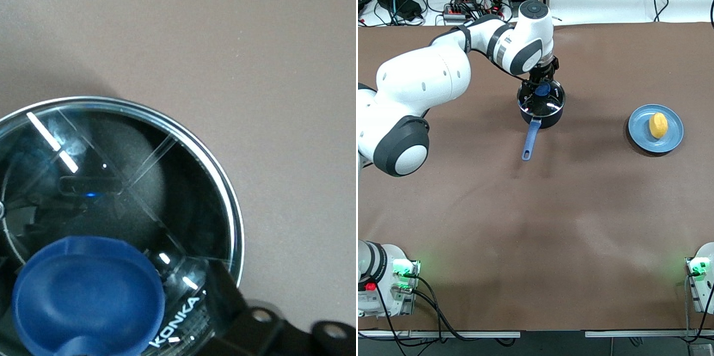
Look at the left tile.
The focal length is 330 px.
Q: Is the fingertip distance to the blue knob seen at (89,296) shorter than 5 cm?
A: Yep
